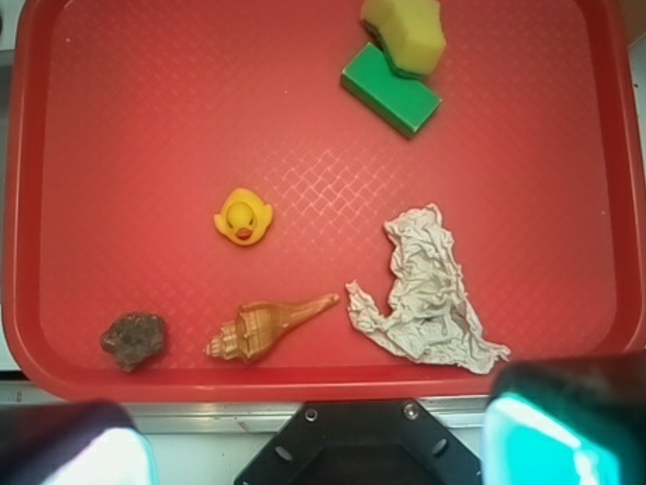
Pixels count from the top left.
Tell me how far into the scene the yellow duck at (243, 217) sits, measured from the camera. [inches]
11.0 inches.
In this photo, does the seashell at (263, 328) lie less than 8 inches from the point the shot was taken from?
No.
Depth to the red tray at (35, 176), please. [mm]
291 millimeters.
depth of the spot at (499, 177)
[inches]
11.9 inches.
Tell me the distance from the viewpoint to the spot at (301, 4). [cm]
31.6 centimeters.
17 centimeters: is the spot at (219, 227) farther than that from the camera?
Yes.
